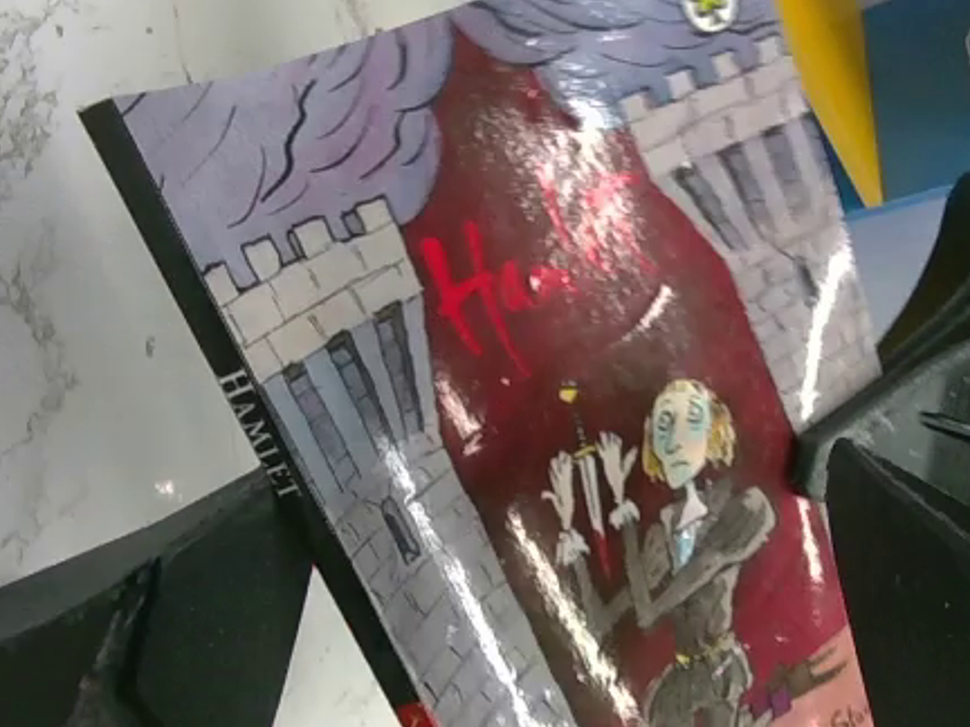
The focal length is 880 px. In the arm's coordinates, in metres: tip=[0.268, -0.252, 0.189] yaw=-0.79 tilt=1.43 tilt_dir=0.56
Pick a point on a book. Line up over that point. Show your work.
Book: pixel (506, 256)
Going straight down, the gripper lands at: (551, 476)
Error right in the picture ≈ -0.022 m
Error up in the picture ≈ 0.030 m
Picture right, in the arm's axes = (cos(yaw), sin(yaw)) = (cos(-0.79), sin(-0.79)) = (0.704, -0.710)
Picture up, in the arm's axes = (-sin(yaw), cos(yaw)) = (0.710, 0.704)
Move = error right · picture right + error up · picture up = -0.022 · (0.704, -0.710) + 0.030 · (0.710, 0.704) = (0.006, 0.037) m
Target = tip + move = (0.268, -0.252) + (0.006, 0.037) = (0.274, -0.215) m
Length of the move = √(0.006² + 0.037²) = 0.037 m
Lined up to begin with (within 0.02 m)? 0.037 ≥ 0.02, so no
